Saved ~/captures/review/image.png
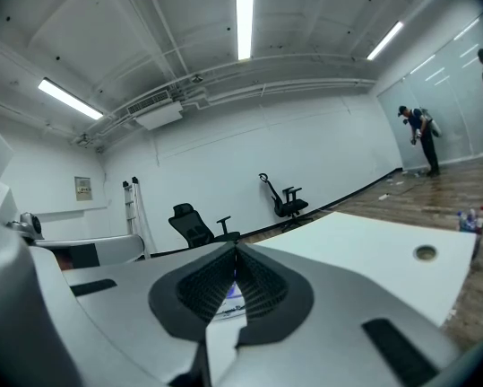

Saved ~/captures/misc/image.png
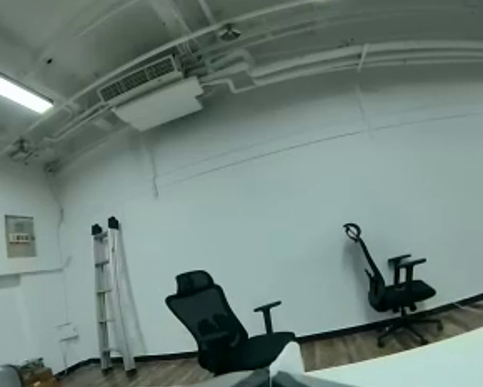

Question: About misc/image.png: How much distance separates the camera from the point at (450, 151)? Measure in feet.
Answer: About 7.4 feet.

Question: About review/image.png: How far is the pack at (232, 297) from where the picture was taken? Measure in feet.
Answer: About 0.9 feet.

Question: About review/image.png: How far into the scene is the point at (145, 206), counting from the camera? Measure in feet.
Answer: About 8.8 feet.

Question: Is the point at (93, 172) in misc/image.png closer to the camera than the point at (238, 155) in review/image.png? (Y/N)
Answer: N.

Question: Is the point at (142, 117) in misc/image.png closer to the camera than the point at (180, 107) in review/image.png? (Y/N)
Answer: N.

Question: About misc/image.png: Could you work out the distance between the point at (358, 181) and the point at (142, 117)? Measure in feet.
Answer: About 8.0 feet.

